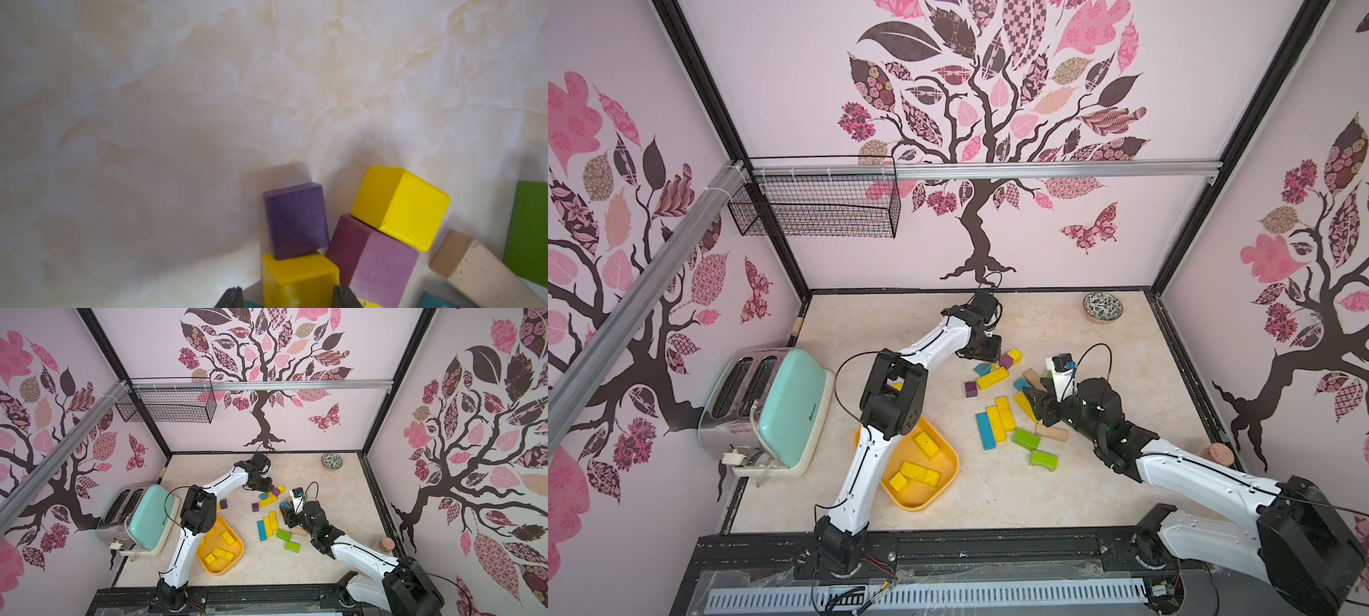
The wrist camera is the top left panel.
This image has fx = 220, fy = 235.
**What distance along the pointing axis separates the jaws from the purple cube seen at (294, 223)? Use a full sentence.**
Ignoring sideways offset, the purple cube seen at (294, 223) is ahead of the fingertips along the gripper's axis by 2.6 centimetres.

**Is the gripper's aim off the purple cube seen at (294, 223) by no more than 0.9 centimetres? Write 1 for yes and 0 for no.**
0

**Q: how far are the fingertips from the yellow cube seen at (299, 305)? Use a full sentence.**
The gap between the jaw tips and the yellow cube seen at (299, 305) is about 0.7 centimetres.

